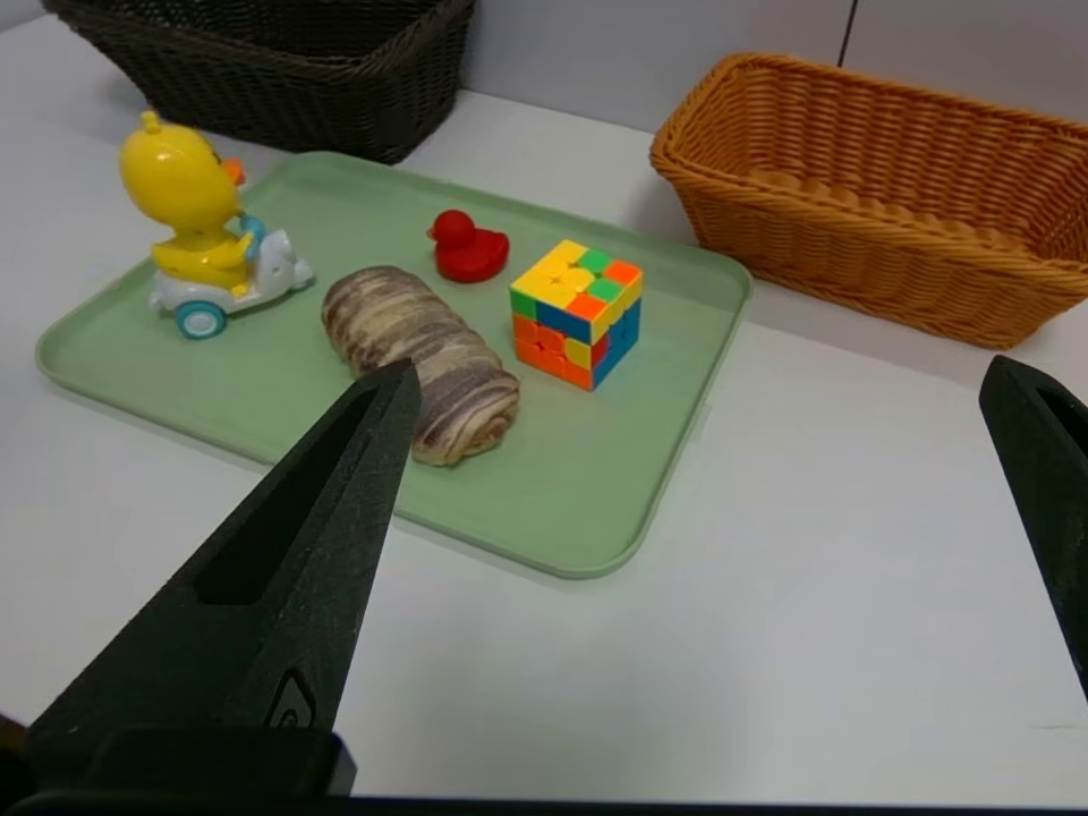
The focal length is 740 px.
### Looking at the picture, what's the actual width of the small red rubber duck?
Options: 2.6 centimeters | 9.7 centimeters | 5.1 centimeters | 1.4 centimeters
5.1 centimeters

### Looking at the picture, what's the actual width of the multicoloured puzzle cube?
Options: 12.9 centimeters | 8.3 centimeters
8.3 centimeters

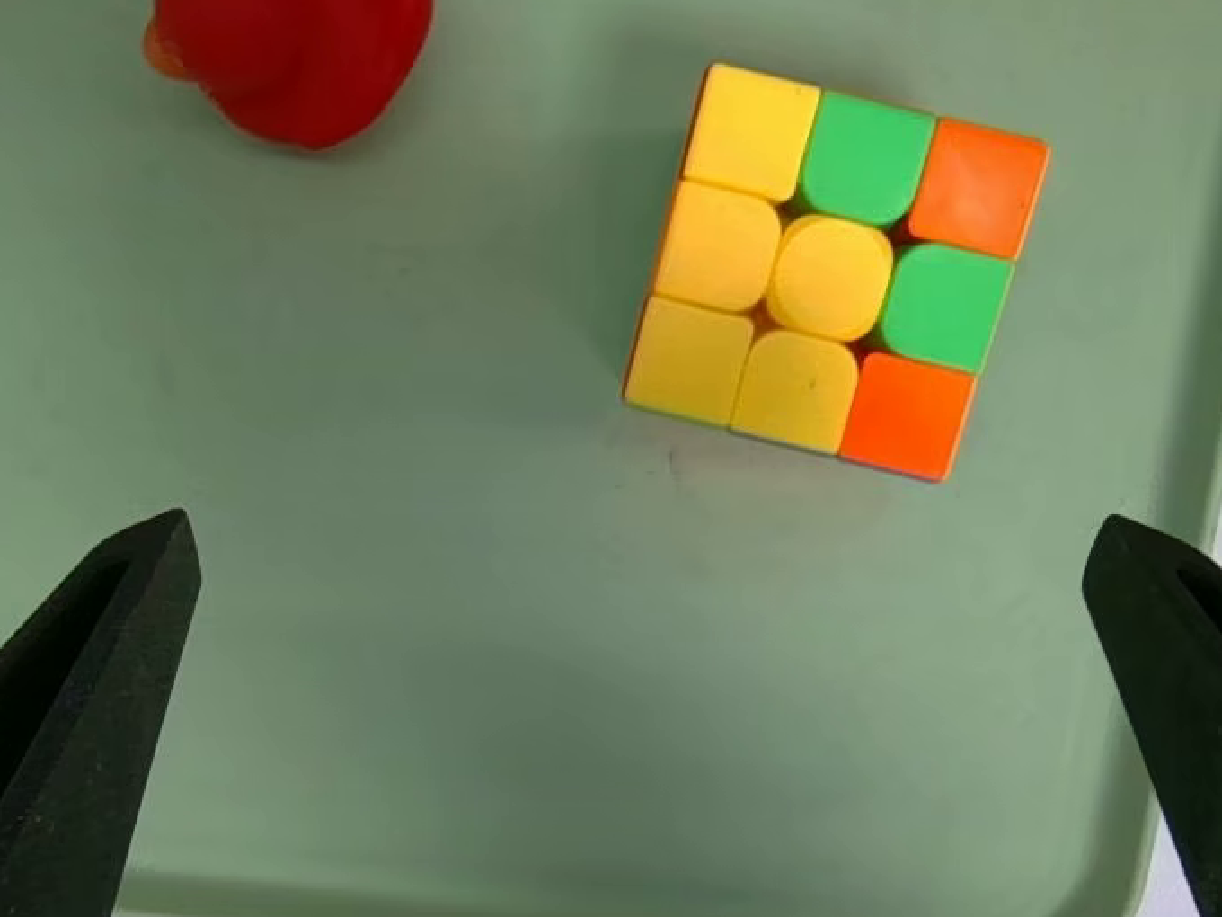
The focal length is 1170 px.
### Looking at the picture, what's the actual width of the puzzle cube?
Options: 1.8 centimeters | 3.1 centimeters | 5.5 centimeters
5.5 centimeters

